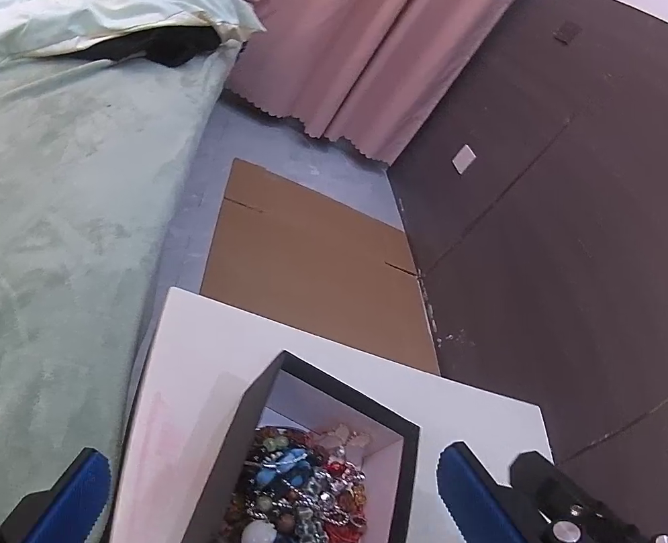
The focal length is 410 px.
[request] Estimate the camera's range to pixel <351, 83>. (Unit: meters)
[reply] Approximately 1.472 meters.
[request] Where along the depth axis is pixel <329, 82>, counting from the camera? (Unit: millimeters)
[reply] Approximately 1465 millimeters.
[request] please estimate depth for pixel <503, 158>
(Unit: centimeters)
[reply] Approximately 119.0 centimeters.
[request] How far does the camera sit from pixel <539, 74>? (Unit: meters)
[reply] Approximately 1.121 meters.
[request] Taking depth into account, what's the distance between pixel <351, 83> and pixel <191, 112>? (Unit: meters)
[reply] Approximately 1.127 meters.
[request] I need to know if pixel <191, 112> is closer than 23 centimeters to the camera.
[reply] No.
